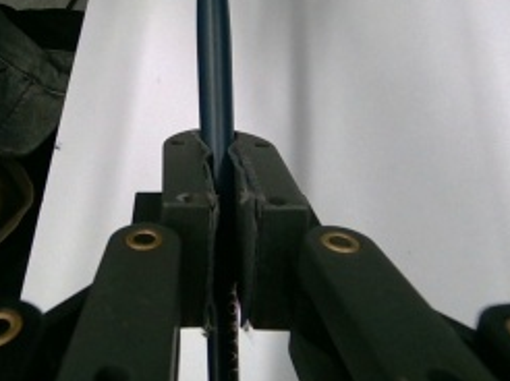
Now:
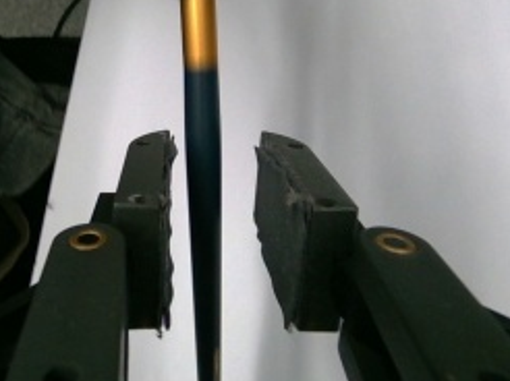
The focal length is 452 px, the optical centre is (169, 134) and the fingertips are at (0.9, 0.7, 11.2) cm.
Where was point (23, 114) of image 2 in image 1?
[30, 78]
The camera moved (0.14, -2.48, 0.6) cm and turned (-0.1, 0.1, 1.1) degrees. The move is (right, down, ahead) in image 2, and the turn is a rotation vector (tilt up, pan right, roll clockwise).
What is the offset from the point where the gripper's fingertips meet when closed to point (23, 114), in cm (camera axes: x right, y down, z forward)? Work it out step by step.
Match in image 1: (30, 78)
Lens distortion: small
Corrected for the turn = (30, 78) rotated by (0.1, -0.1, -1.1) degrees = (28, 80)
Shift in y = 80 − 114 = -34 px
Pixels from centre = 80 − 134 = -54 px
Depth = (focal length × move down − pixels from centre × move ahead) / shift = (452 × (-2.48) − (-54) × 0.6) / (-34) = (-1120.96 − (-32.4)) / (-34) = -1088.56 / (-34) = 32.0 cm
Right of the camera = (x − centre x) × depth / focal length = (23 − 169) × 32.0 / 452 = -10.3 cm
Down from the camera = (y − centre y) × depth / focal length = (114 − 134) × 32.0 / 452 = -1.4 cm
From the fingertips = (right, down, depth) − fingertips = (-10.3, -1.4, 32.0) − (0.9, 0.7, 11.2) = (-11.2, -2.1, 20.8) cm
If I closed now, would that point be between the fingertips? no
